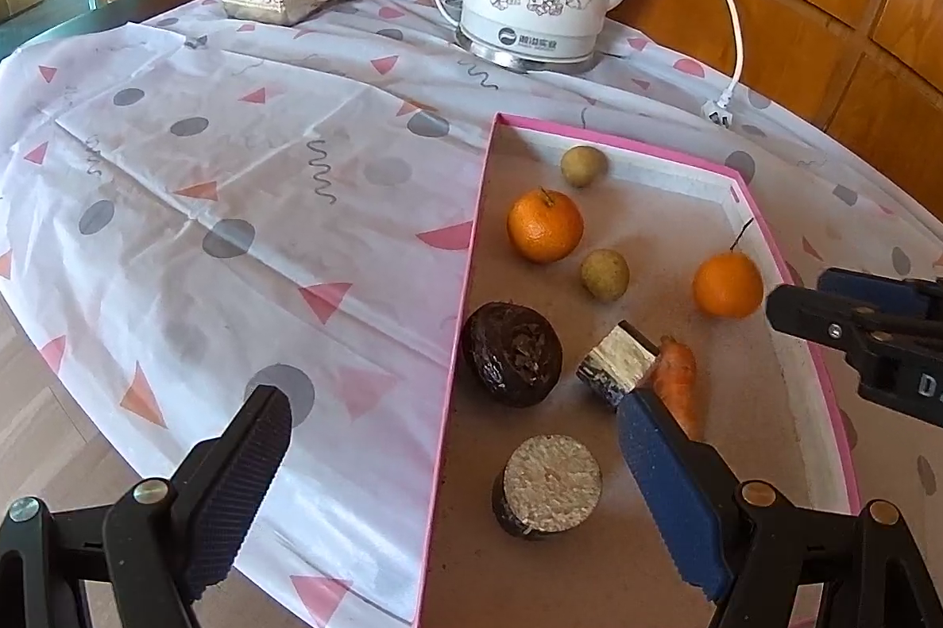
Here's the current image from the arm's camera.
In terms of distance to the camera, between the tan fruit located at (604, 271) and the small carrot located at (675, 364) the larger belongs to the tan fruit.
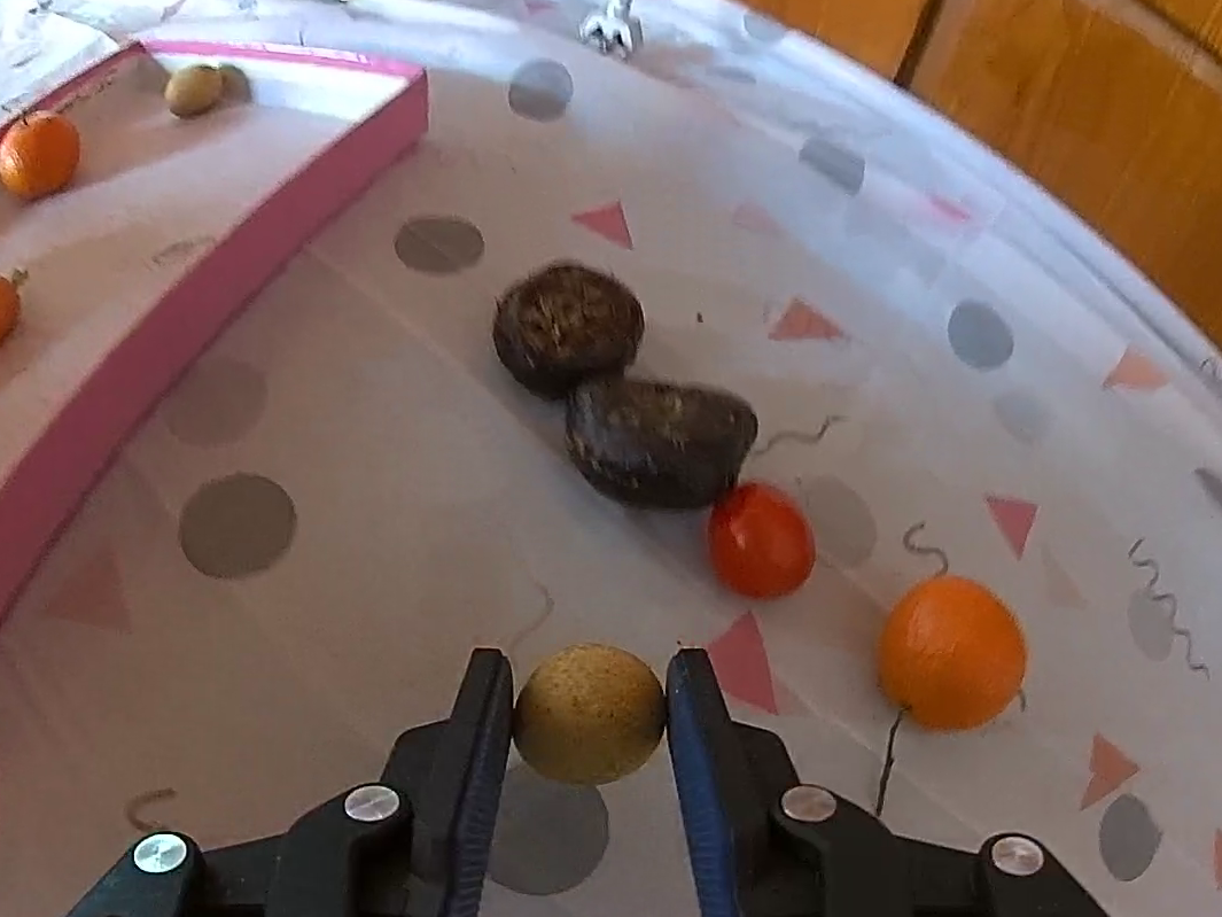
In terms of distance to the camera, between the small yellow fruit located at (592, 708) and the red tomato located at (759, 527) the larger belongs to the red tomato.
